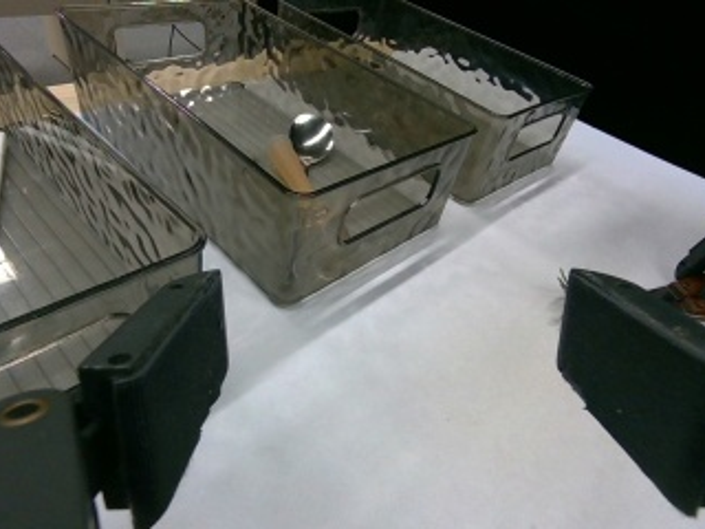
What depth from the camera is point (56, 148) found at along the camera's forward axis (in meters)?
0.267

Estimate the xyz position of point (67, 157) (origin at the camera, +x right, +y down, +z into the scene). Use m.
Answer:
(-0.154, -0.058, 0.258)

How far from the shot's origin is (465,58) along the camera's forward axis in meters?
0.491

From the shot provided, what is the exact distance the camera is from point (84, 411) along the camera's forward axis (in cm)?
6.6

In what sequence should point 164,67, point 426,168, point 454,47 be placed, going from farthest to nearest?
point 454,47 → point 164,67 → point 426,168

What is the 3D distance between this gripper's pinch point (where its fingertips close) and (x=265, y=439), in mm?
126

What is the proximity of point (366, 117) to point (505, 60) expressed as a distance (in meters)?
0.190

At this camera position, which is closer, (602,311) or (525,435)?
(602,311)

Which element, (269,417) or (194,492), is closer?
(194,492)

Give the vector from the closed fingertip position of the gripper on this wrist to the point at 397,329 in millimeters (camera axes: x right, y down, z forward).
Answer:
(15, 29, 155)

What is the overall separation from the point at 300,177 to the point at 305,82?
0.112 m

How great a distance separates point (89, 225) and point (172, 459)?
24.8cm

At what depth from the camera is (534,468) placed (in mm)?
219

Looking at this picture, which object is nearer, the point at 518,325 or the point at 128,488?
the point at 128,488

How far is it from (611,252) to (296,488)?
29.7cm

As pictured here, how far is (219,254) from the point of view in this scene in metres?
0.285

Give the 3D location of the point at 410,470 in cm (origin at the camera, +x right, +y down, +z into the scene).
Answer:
(2.6, 9.0, 20.8)

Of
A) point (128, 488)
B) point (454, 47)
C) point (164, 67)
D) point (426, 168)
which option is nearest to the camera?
point (128, 488)

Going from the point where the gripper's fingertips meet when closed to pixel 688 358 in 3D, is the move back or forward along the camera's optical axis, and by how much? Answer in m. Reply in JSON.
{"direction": "back", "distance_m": 0.045}

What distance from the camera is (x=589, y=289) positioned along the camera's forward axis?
0.088m

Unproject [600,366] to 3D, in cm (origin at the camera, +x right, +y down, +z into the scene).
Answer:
(4.5, 1.9, 8.7)

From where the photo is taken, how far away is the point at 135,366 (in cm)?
6.6

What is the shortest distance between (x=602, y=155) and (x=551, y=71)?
4.74 inches

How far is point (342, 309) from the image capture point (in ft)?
0.892

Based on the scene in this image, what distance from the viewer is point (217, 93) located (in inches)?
17.23

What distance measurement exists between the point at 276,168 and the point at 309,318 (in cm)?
13.2

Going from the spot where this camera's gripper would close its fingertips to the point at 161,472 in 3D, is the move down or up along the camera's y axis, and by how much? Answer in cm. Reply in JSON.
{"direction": "down", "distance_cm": 2.4}
